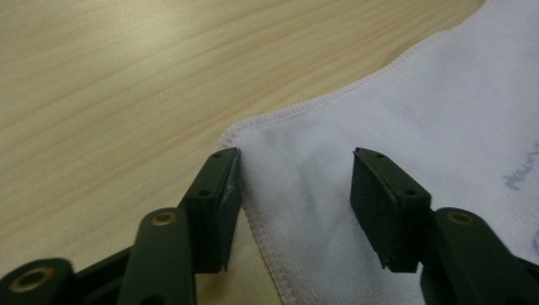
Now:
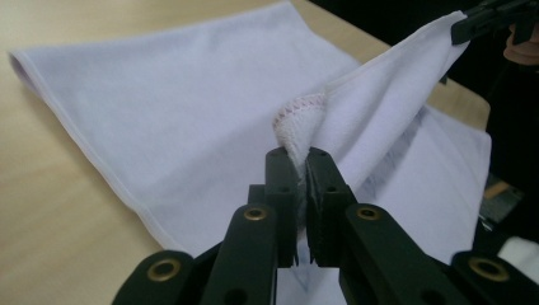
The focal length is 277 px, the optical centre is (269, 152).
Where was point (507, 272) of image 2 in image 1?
on the gripper
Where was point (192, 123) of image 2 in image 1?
hidden
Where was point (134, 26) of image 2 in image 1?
out of view
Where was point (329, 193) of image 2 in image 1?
on the gripper
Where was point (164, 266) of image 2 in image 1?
on the gripper
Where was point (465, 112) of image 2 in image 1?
out of view
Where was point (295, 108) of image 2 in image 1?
moved
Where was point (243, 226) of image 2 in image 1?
on the gripper
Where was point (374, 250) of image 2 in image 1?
on the gripper
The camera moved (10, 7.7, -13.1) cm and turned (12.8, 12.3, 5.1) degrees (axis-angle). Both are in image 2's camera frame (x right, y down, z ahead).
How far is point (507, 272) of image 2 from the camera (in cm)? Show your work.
Match in image 1: it moves with the camera, so can't triangulate
Estimated depth ≈ 5.2 cm
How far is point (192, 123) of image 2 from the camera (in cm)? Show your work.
Match in image 1: hidden, so can't triangulate
Estimated depth ≈ 24.7 cm
